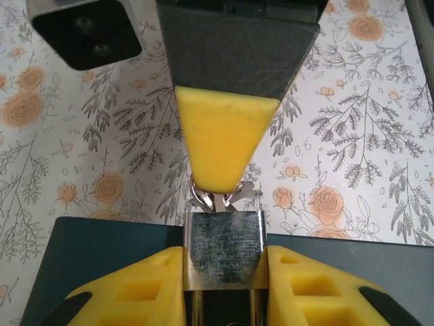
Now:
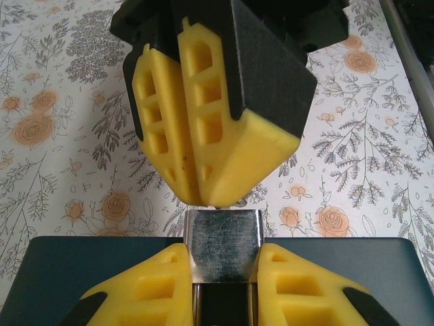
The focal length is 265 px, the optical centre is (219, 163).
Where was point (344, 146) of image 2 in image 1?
[343, 123]
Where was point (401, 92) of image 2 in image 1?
[409, 62]
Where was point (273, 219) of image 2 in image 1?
[266, 200]
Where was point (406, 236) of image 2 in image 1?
[401, 216]
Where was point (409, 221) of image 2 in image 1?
[406, 201]
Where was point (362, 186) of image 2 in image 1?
[359, 165]
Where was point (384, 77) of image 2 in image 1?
[391, 45]
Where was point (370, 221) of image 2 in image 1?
[365, 201]
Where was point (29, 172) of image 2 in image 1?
[20, 155]
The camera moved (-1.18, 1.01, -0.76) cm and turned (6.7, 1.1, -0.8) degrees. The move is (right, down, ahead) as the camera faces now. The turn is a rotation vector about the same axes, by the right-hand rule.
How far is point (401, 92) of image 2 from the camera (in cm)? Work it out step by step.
In image 1: (409, 62)
Lens distortion: small
Corrected for the turn = (409, 62) rotated by (-6.7, -1.1, 0.8) degrees = (396, 100)
Parallax in y = 100 − 92 = 8 px, too small to triangulate
Depth ≈ 30.8 cm
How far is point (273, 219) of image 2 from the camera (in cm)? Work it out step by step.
In image 1: (266, 200)
Lens distortion: small
Corrected for the turn = (266, 200) rotated by (-6.7, -1.1, 0.8) degrees = (261, 233)
Parallax in y = 233 − 219 = 14 px
Pixels from centre = 233 − 163 = 70 px
Depth = (focal length × move down − pixels from centre × move ahead) ÷ parallax = (265 × 1.01 − 70 × (-0.76)) ÷ 14 = (267.65 − (-53.2)) ÷ 14 = 320.85 ÷ 14 = 22.9 cm
